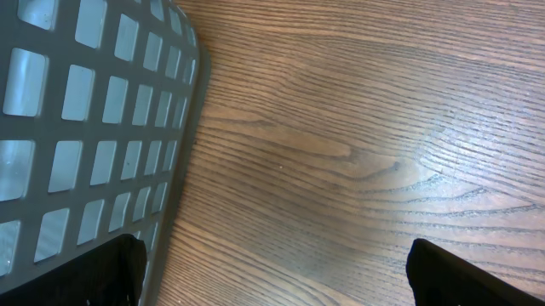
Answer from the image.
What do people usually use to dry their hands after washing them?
A towel

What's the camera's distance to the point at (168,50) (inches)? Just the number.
7

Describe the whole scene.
A brown surface with a wavy wood grain fills most of the view, with some light shining on its right side. On the left is a grey basket-like container with rows of square openings, only partly in view. Two black gripper tips poke in at the lower left and lower right corners.

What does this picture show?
It shows part of a grey plastic basket with square holes on a brown wood-grain surface, with dark gripper tips at the bottom corners.

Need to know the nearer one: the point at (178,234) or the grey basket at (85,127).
grey basket at (85,127)

